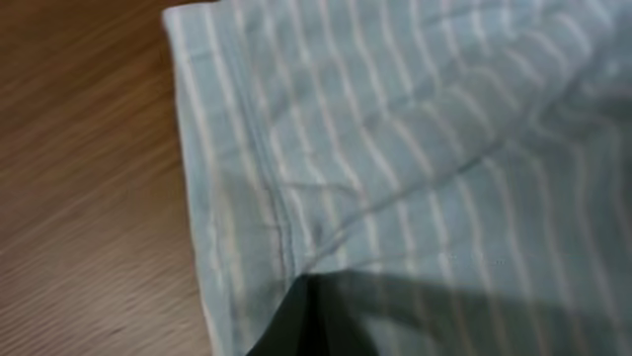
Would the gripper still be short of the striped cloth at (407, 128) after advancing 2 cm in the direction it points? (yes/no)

yes

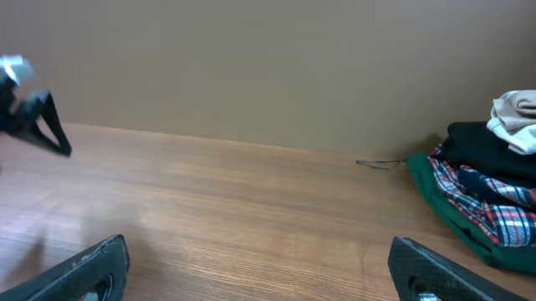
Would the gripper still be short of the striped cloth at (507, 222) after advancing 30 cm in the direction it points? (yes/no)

no

